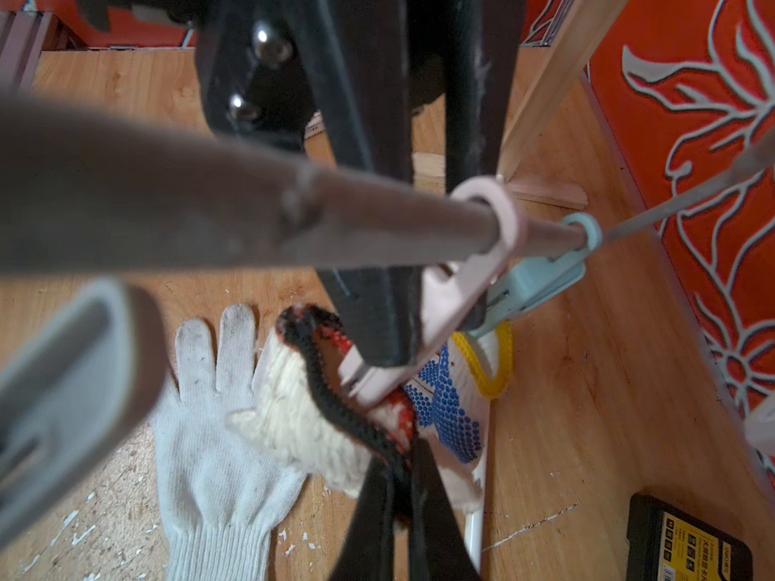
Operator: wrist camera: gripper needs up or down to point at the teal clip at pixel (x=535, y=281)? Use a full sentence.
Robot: For pointing at the teal clip at pixel (x=535, y=281), the required shift in the wrist image is up.
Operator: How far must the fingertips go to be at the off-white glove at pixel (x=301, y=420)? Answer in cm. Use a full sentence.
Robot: The off-white glove at pixel (x=301, y=420) is located 3.0 centimetres from the end effector's fingertips.
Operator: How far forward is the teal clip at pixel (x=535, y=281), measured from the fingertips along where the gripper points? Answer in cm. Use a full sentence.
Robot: Depth-wise, along the approach, the teal clip at pixel (x=535, y=281) lies in front of the fingers by 5.4 centimetres.
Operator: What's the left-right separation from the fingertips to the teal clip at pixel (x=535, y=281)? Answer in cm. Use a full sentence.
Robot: Taken left-right from the claw, the teal clip at pixel (x=535, y=281) is located 5.0 centimetres right.
